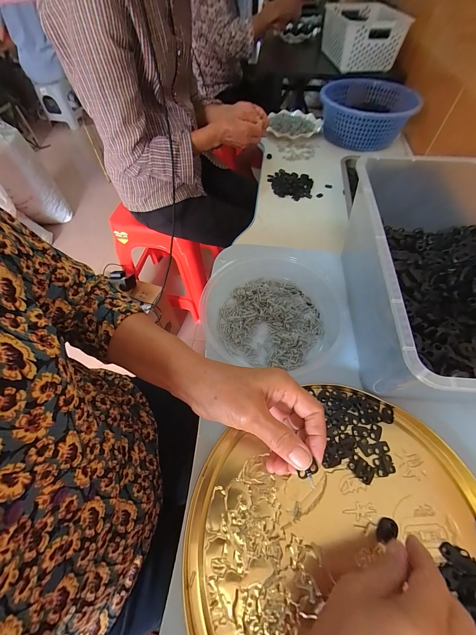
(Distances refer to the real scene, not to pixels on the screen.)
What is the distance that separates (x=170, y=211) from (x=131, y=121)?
0.214m

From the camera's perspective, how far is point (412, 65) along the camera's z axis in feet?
2.787

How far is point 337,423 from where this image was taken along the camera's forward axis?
0.991 ft

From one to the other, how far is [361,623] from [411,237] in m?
0.437

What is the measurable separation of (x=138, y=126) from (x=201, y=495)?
2.354 feet

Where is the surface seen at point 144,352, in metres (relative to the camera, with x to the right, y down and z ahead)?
(-0.097, 0.036, 0.263)

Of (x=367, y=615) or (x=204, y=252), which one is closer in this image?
(x=367, y=615)

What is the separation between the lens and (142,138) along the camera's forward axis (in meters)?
0.592

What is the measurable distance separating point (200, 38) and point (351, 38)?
1.922 ft

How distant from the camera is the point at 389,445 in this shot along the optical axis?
0.289 metres

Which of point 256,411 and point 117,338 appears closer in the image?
point 256,411

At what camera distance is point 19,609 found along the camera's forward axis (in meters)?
0.172

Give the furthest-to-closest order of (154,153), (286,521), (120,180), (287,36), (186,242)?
(287,36) → (186,242) → (120,180) → (154,153) → (286,521)

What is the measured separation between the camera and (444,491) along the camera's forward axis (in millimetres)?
269

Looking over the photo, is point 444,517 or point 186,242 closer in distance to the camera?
point 444,517

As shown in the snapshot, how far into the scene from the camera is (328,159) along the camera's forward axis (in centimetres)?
71.2

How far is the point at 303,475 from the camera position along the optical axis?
8.27 inches

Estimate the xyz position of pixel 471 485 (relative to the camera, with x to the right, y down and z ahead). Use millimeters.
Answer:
(250, 180, 274)

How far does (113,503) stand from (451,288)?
458 mm

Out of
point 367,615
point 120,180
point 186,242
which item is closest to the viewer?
point 367,615

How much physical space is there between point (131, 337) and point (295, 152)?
759 mm

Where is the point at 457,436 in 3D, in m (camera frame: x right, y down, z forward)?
(0.261, 0.141, 0.304)

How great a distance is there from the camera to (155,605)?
1.123 feet
